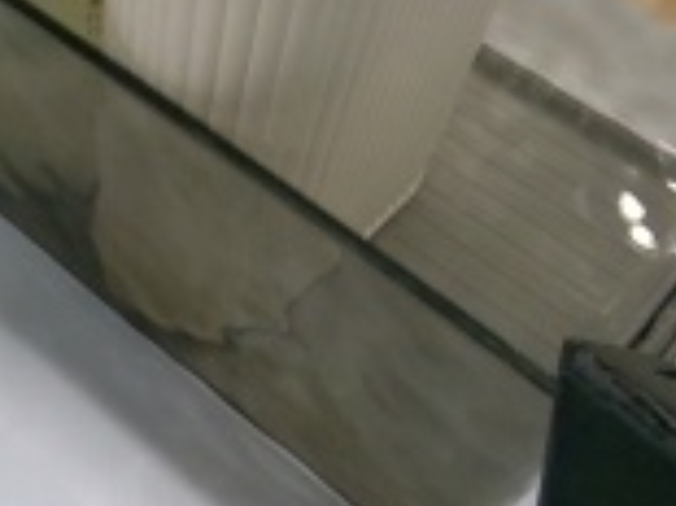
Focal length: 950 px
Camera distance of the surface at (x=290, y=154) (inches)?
7
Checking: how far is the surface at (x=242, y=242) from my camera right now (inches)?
7
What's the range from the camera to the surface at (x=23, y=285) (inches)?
9
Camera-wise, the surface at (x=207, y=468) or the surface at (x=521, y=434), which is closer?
surface at (x=521, y=434)
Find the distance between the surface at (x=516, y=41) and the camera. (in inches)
12
